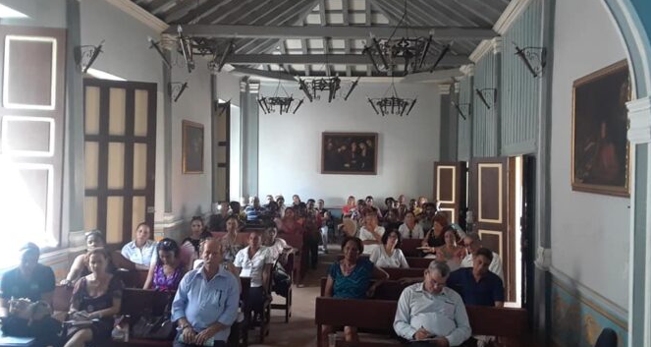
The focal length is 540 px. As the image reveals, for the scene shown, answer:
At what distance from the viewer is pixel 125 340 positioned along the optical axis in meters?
4.62

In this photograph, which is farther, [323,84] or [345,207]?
[345,207]

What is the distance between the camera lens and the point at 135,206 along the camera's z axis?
6.99m

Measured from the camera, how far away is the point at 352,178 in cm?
1550

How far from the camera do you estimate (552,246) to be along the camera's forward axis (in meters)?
6.06

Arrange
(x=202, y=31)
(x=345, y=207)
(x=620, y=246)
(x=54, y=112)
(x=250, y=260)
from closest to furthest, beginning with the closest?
(x=620, y=246) → (x=54, y=112) → (x=250, y=260) → (x=202, y=31) → (x=345, y=207)

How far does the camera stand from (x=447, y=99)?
49.2 feet

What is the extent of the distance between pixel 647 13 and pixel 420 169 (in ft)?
41.1

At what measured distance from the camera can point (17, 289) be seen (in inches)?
177

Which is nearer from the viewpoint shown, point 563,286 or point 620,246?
point 620,246

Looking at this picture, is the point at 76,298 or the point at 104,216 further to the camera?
the point at 104,216

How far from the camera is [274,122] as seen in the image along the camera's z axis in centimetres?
1564

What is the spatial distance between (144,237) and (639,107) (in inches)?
208

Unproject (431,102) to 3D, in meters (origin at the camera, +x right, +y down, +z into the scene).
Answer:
(3.00, -2.00, 15.36)

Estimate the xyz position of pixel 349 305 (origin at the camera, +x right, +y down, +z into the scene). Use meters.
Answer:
(0.21, 1.15, 4.74)

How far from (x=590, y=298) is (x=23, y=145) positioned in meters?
5.50

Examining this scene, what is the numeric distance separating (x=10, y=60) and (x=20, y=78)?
0.59 feet

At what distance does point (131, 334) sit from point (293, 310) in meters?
3.11

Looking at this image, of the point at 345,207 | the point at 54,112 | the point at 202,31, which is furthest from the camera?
the point at 345,207

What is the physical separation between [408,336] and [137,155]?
14.1 ft

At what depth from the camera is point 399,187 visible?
50.5ft

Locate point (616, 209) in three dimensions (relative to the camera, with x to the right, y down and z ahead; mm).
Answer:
(2302, 288, 4296)

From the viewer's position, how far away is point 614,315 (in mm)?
4214
